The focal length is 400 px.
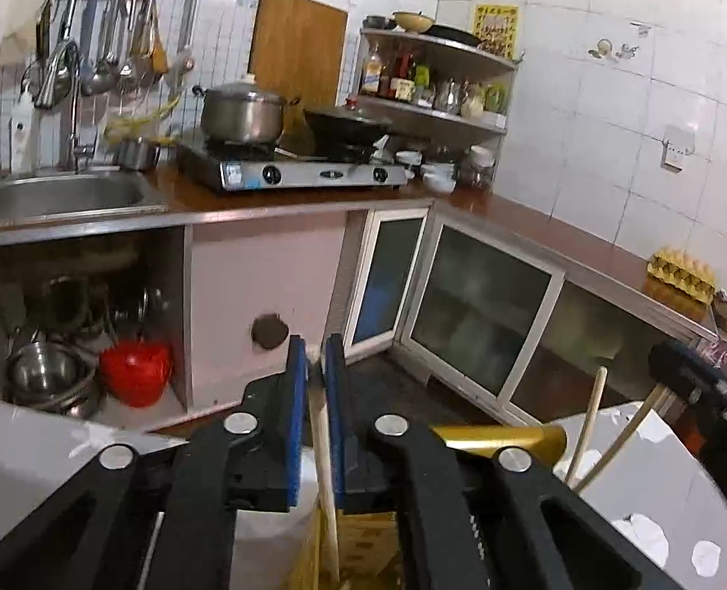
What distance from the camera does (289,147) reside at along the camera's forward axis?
1330mm

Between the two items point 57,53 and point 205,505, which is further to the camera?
point 57,53

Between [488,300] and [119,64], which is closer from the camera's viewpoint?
[119,64]

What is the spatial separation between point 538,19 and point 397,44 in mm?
714

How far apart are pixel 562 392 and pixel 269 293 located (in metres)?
1.033

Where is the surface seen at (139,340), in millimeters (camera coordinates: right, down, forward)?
(-721, 165, 1150)

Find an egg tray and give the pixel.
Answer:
[680, 273]

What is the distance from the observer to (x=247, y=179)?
0.929m

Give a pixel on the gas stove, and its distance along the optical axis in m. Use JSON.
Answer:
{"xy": [296, 172], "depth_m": 1.031}

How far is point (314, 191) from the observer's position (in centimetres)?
110.5

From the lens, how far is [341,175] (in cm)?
115.3

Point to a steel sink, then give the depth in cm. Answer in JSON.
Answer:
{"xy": [57, 194], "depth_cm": 77.8}

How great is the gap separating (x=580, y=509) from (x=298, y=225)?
1099 millimetres

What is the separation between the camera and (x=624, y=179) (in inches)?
53.95

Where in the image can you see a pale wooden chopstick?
(326, 478)

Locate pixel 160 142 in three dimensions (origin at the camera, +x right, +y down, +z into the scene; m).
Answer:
(-0.652, -0.488, 1.097)

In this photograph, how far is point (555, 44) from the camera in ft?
4.583

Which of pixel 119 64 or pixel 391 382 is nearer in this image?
pixel 119 64

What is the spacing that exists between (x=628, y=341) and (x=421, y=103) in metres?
1.269

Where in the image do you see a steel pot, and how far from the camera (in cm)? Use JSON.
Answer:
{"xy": [242, 114], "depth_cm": 96.3}

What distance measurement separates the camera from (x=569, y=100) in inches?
56.93

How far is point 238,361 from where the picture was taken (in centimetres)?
119.7
